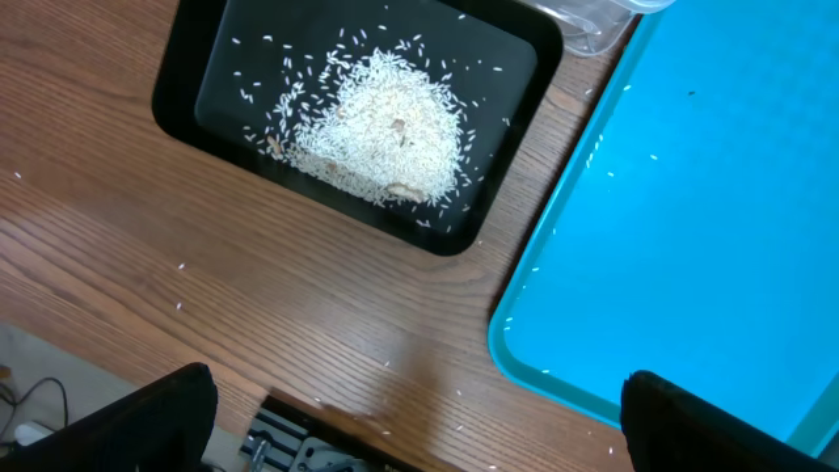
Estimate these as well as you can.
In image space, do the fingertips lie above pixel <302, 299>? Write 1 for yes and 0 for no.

0

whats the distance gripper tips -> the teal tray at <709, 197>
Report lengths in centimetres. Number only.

34.1

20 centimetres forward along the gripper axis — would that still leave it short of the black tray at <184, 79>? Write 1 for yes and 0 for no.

1

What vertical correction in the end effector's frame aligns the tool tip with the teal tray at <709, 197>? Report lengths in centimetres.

down by 4.7

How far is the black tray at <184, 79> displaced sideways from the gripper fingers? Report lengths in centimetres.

left by 18.9

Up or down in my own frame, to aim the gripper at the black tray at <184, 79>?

up

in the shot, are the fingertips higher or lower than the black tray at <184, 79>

lower

